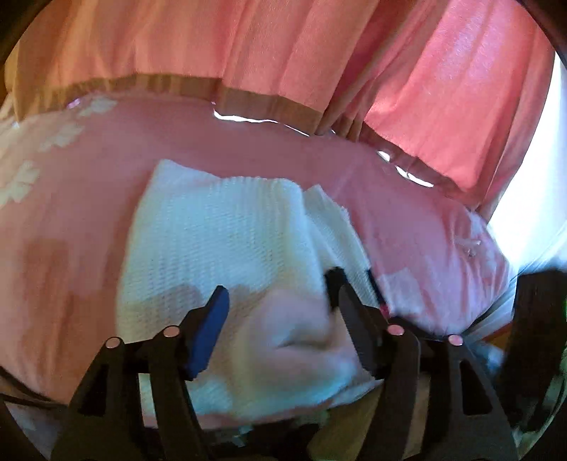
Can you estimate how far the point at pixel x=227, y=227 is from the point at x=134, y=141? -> 277 mm
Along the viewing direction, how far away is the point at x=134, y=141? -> 303 mm
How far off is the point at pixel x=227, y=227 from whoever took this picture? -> 208 mm
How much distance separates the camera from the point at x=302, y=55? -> 370 mm
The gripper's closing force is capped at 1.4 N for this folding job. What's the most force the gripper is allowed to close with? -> 1.4 N
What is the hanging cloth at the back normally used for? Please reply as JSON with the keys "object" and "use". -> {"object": "curtain", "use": "covering a window to block light and give privacy"}
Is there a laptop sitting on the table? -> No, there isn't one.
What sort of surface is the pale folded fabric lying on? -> It is lying on a smooth, pinkish-brown surface with a few pale floral-looking marks.
